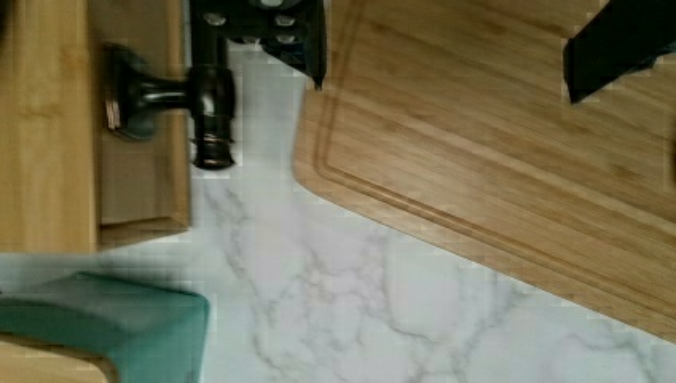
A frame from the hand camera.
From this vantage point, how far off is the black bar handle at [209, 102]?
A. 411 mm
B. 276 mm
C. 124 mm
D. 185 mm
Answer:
B. 276 mm
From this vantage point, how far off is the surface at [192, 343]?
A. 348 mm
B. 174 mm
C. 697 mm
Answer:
A. 348 mm
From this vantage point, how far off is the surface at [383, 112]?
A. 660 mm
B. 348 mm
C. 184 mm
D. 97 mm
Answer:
B. 348 mm
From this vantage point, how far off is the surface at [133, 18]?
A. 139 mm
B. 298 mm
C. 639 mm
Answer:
B. 298 mm
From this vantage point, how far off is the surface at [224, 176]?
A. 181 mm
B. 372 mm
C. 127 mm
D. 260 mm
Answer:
B. 372 mm
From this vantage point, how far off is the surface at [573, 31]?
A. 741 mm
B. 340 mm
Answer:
B. 340 mm
